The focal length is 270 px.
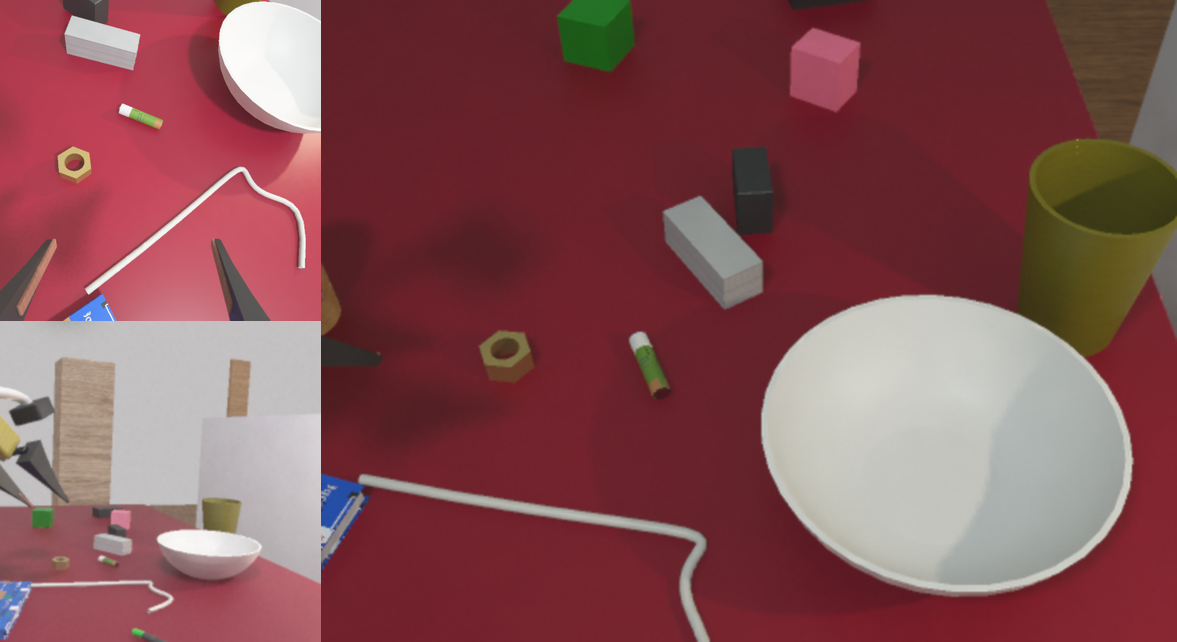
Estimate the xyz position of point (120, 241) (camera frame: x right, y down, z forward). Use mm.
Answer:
(-33, 67, 226)

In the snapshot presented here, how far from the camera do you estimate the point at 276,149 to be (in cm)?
29.9

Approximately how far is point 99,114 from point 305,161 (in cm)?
22.9

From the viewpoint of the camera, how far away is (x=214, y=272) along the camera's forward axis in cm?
23.2

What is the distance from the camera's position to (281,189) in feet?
0.917

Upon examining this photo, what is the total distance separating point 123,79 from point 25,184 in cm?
14.4

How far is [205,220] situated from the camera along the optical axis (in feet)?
0.815

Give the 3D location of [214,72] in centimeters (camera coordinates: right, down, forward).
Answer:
(6.4, -10.5, 32.5)

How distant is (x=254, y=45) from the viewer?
13.35 inches

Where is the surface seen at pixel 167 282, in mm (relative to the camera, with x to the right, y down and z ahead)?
(5, 99, 221)

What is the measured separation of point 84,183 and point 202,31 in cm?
24.7

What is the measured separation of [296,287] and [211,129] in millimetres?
168

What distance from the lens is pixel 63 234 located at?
219mm

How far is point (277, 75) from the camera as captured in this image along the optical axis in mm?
341

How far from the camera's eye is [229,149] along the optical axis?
0.286 metres

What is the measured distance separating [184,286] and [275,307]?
82mm

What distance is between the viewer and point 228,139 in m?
0.291
